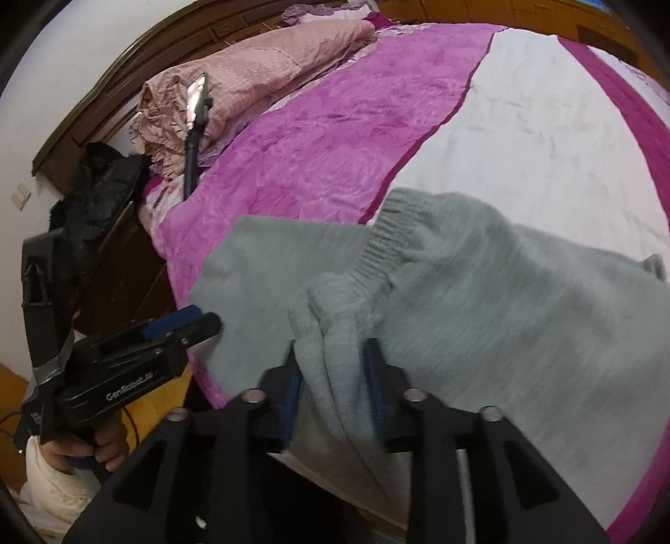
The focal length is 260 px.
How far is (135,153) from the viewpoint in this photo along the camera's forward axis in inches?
23.40

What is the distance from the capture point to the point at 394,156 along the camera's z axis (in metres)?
0.229

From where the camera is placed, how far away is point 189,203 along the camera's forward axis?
339mm

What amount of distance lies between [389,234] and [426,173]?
10.8cm

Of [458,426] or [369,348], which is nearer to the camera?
[458,426]

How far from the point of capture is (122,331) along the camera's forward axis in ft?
0.521

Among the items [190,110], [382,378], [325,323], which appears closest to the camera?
[382,378]

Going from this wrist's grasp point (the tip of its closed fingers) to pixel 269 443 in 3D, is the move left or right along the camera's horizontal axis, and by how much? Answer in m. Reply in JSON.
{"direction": "left", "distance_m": 0.021}

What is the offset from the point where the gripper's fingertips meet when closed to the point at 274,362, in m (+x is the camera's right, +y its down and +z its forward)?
(-0.041, 0.018, 0.034)

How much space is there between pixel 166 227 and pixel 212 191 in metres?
0.100

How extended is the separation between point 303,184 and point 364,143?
3.44 inches

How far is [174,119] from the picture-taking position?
45.3 centimetres

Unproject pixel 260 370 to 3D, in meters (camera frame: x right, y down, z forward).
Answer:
(-0.051, 0.061, 0.165)

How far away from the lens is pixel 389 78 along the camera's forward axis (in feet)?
1.232

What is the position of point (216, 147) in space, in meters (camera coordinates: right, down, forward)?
(-0.258, -0.292, 0.466)

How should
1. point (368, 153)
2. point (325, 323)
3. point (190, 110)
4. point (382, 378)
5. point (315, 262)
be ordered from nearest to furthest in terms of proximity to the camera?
point (382, 378), point (325, 323), point (315, 262), point (368, 153), point (190, 110)

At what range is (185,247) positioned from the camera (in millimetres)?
275

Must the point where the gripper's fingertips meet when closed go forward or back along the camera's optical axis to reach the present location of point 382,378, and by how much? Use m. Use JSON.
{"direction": "back", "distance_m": 0.040}

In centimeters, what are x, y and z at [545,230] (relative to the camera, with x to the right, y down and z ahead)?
(14.8, -3.6, 13.4)

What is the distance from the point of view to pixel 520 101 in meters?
0.216

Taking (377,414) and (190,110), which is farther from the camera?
(190,110)

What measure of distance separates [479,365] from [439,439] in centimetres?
5.7

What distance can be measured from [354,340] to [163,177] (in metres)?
0.724

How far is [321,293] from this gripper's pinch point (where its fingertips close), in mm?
32

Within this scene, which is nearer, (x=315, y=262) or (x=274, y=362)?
(x=274, y=362)

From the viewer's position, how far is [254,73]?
1.423 feet

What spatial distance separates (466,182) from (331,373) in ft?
0.584
